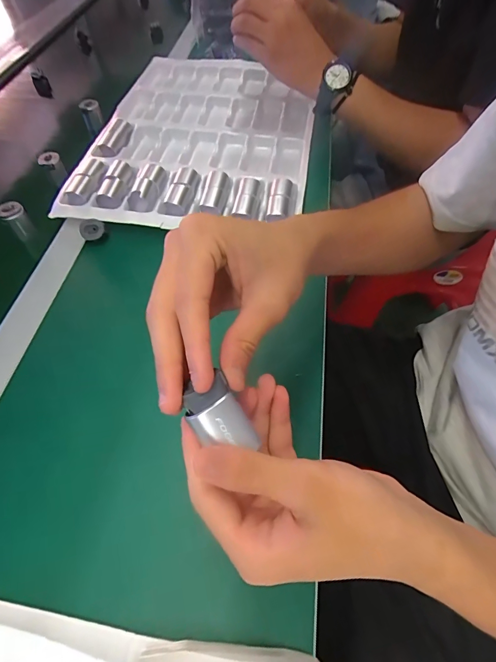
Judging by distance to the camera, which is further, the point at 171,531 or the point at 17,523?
the point at 171,531

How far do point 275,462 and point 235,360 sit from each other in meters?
0.059

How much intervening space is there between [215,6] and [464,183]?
67.1 centimetres

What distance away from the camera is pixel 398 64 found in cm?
62.6

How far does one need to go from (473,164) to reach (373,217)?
8.6 centimetres

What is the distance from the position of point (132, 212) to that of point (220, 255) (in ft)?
0.978

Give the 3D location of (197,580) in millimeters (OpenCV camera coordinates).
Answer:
(-40, 200, 295)

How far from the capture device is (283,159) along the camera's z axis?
535 millimetres

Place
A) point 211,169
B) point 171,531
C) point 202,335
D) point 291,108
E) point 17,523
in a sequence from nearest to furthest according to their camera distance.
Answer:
point 202,335 < point 17,523 < point 171,531 < point 211,169 < point 291,108

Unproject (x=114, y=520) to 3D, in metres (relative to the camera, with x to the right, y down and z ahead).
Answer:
(-0.119, 0.169, 0.326)

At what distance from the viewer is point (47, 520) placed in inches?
12.08

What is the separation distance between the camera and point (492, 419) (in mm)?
331

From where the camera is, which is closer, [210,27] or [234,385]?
[234,385]

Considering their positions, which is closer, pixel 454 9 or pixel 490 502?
pixel 490 502

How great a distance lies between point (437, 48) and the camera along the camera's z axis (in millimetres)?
521

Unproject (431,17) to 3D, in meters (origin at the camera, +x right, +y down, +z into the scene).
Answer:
(0.270, -0.460, 0.539)

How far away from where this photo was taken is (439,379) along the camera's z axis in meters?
0.439

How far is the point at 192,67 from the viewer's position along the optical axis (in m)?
0.690

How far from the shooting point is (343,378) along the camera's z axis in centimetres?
51.7

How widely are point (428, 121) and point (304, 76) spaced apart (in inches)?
7.11

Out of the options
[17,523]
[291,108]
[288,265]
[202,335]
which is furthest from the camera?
[291,108]

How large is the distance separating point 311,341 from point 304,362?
0.023 m

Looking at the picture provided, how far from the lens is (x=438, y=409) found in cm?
42.1
